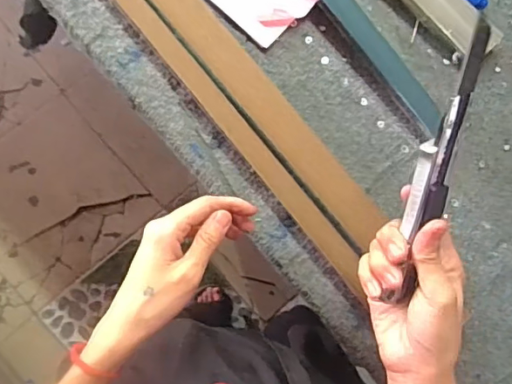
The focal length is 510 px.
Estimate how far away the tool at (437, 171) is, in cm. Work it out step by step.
Opposite edges: (479, 14), (404, 303)
Actual size across the line of sight: about 19.1 cm
Size in the image = sqrt((479 - 404)^2 + (303 - 14)^2) = 299 px
Depth = focal length * actual size / size in the image = 510 * 19.1 / 299 = 32.6 cm
